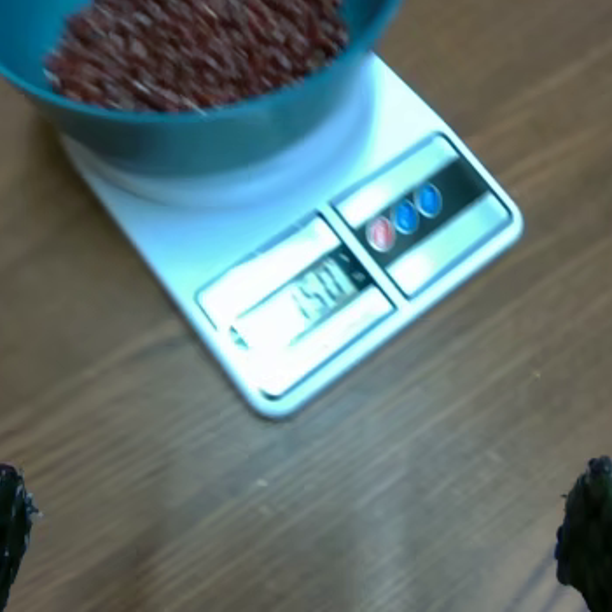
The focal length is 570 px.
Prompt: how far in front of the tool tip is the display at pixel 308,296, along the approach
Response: 5.8 inches along the approach axis.

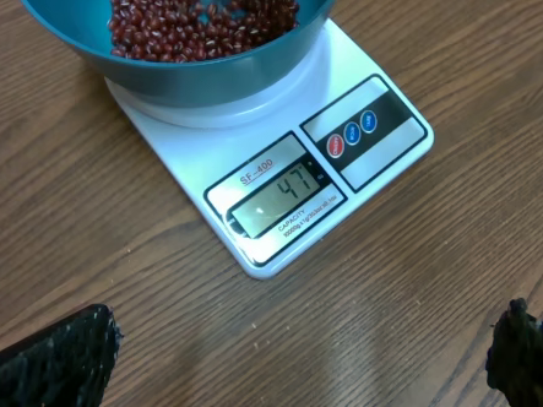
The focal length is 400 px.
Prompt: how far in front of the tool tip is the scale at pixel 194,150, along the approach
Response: 6.1 inches along the approach axis.

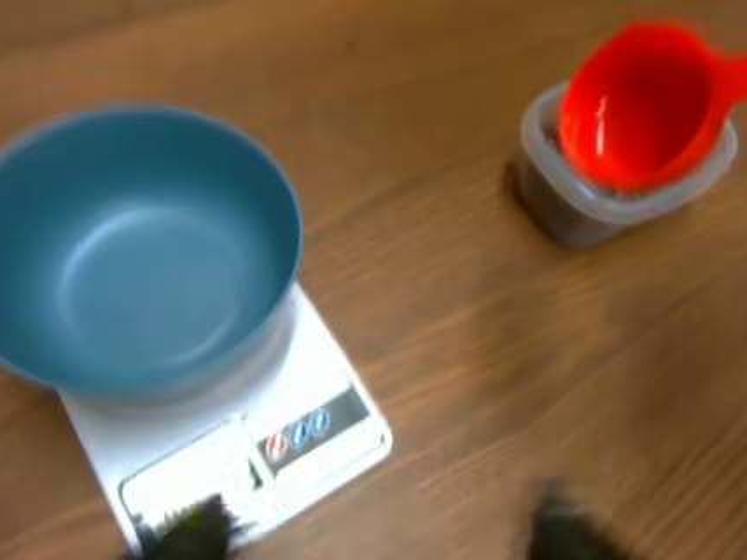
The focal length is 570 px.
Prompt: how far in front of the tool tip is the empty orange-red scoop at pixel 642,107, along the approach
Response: 7.2 inches along the approach axis.

